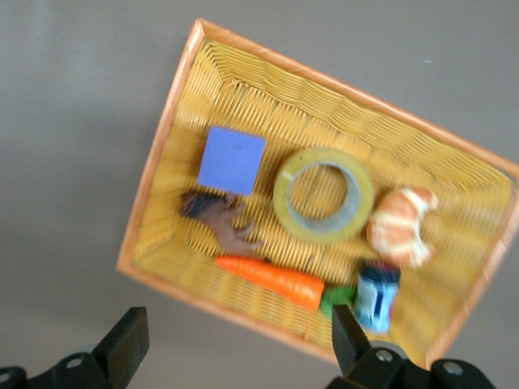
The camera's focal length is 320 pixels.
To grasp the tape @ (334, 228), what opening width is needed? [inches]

4.4in

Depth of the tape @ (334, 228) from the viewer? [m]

0.362m

